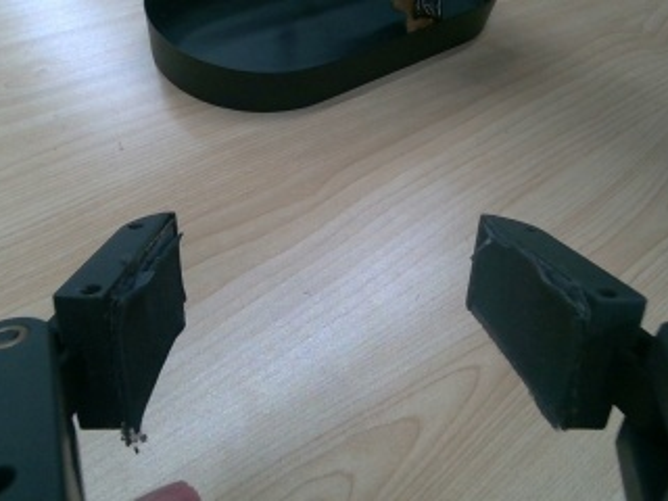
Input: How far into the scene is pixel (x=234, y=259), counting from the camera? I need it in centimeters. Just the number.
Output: 22.2
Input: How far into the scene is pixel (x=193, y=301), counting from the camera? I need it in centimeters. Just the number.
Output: 20.7
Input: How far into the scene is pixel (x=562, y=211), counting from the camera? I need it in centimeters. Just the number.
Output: 27.5
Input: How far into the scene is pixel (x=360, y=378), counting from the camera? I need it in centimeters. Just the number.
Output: 19.9
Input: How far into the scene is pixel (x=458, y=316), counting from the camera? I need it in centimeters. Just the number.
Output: 22.4
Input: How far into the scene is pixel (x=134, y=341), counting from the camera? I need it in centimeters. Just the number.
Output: 7.7
